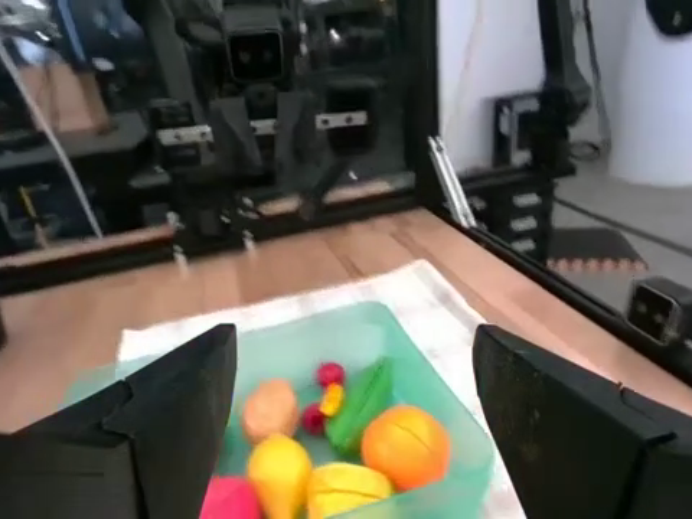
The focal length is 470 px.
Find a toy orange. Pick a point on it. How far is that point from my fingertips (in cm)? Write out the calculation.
Where the fingertips would meet: pixel (358, 346), depth ≈ 11.0 cm
Toy orange: pixel (405, 438), depth ≈ 28.5 cm
Forward = object depth - fingertip depth = 28.5 - 11.0 = 17.5 cm
Right of the fingertips ≈ 4.5 cm
Down from the fingertips ≈ 8.8 cm
Total distance = √(forward² + right² + down²) = √(17.5² + 4.5² + 8.8²) = 20.1 cm
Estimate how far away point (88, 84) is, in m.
1.125
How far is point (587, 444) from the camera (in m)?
0.068
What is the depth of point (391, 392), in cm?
37.9
